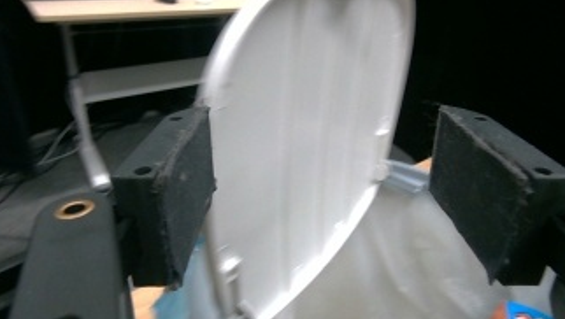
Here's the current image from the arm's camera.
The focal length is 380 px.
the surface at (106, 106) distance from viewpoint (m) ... 2.0
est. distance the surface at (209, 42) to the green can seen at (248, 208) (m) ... Not visible
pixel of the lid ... (311, 135)
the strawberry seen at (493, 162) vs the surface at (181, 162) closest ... Strawberry not visible
